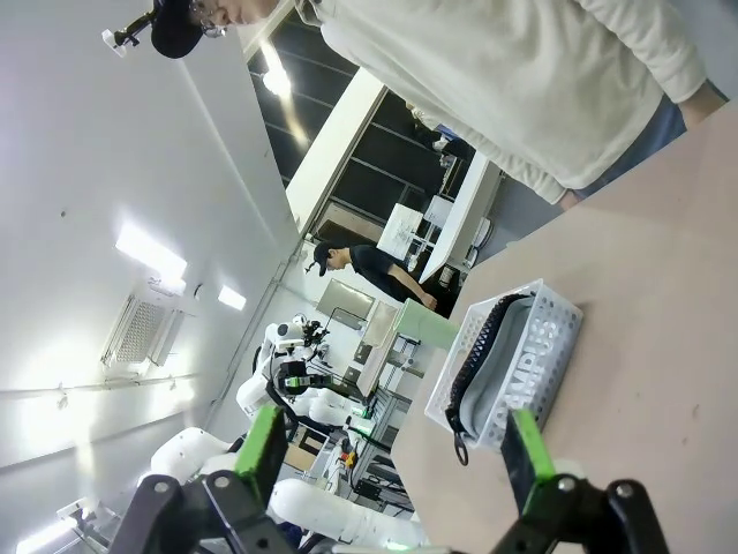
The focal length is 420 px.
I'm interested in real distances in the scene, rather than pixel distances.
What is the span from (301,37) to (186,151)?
2062 mm

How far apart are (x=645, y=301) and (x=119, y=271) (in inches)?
132.02

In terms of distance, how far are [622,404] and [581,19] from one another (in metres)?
0.466

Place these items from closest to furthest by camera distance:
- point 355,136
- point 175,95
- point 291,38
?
point 175,95, point 291,38, point 355,136

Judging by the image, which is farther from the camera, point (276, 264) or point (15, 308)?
point (276, 264)

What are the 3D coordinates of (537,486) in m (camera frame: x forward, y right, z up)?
(0.092, 0.045, -0.050)

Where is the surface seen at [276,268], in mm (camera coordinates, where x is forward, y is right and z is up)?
(5815, -1200, 302)

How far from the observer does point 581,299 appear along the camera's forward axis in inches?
21.55

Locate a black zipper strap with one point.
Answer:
(473,362)

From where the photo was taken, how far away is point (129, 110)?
2318 millimetres

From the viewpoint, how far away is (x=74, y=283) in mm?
2477

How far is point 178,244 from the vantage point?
3525 millimetres

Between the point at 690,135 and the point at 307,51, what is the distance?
15.486 feet

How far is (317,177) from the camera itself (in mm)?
5266

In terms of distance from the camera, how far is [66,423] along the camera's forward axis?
2.782 m

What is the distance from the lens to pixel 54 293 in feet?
7.623

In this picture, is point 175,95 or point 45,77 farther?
point 175,95

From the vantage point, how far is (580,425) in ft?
1.355
